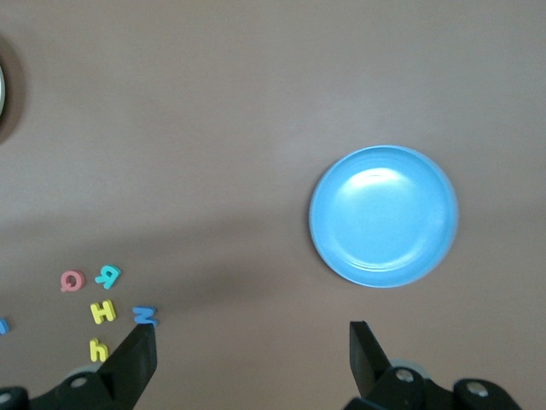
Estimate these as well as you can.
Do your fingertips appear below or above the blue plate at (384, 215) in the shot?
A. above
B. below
B

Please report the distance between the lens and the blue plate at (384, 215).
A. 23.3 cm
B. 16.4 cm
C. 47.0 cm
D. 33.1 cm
C

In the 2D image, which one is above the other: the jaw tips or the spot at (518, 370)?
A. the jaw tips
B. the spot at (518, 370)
A

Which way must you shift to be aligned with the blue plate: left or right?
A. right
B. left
A

